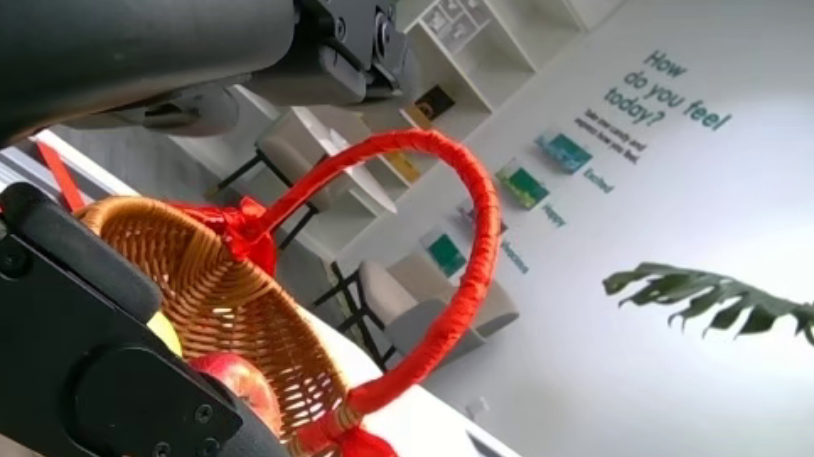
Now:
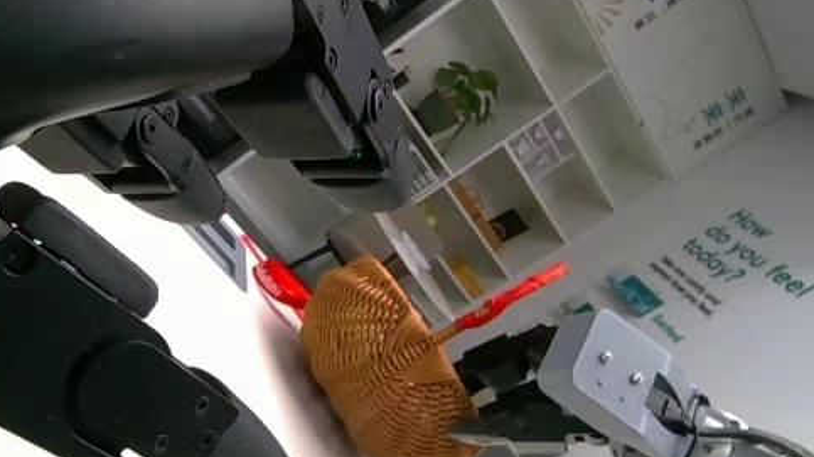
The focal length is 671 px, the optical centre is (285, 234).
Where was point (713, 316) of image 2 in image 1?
[639, 161]
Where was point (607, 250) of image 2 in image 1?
[533, 112]
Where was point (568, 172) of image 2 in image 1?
[486, 40]
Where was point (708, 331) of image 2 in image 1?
[634, 178]
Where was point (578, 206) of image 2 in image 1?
[500, 73]
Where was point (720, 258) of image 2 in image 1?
[640, 104]
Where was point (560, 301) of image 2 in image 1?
[494, 171]
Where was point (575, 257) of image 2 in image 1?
[503, 124]
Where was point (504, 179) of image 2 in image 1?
[424, 57]
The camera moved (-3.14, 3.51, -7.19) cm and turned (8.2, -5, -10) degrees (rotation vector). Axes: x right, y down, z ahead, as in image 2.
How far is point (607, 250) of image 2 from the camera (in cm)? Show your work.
Match in image 1: (533, 112)
Lens distortion: small
Corrected for the turn = (533, 112) rotated by (-8.2, 5, 10) degrees = (608, 257)
Shift in y = 257 − 250 = 7 px, too small to triangulate
Depth by eye ≈ 372.4 cm
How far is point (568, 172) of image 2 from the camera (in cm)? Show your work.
Match in image 1: (486, 40)
Lens distortion: small
Corrected for the turn = (486, 40) rotated by (-8.2, 5, 10) degrees = (568, 178)
Shift in y = 178 − 172 = 6 px, too small to triangulate
Depth by eye ≈ 396.4 cm
